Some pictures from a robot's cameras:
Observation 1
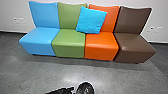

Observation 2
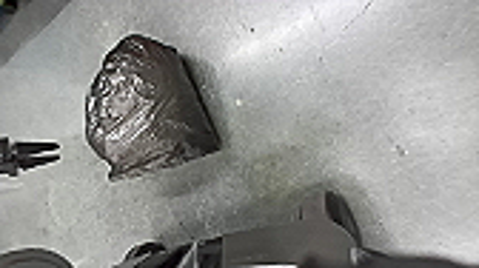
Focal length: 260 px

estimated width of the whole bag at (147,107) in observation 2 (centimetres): 26.6
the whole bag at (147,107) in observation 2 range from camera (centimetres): 56.2
